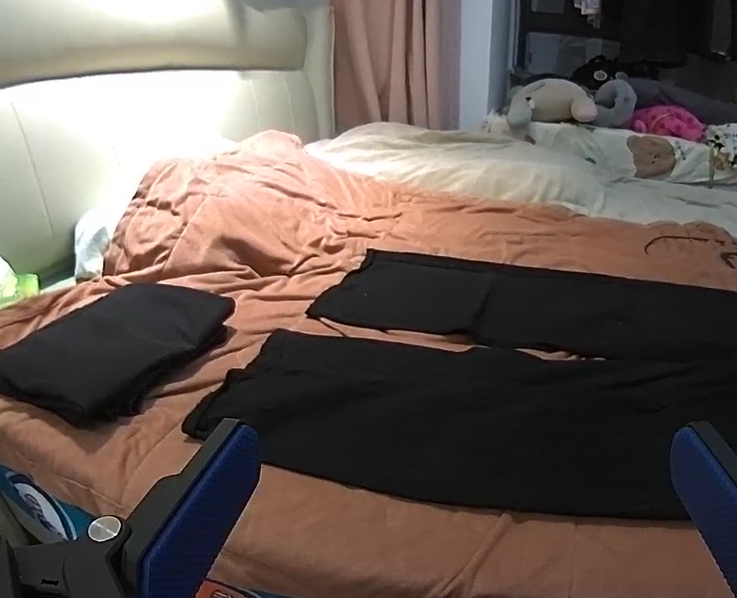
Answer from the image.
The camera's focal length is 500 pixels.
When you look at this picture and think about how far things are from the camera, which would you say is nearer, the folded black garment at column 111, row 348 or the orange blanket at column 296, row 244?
Should be the folded black garment.

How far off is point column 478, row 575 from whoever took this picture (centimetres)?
29.4 centimetres.

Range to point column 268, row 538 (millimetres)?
It's roughly 332 millimetres from the lens.

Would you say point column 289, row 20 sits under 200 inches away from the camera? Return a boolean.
true

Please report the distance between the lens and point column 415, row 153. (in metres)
Maybe 1.415 metres.

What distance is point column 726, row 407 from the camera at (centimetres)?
Maybe 40.3 centimetres.

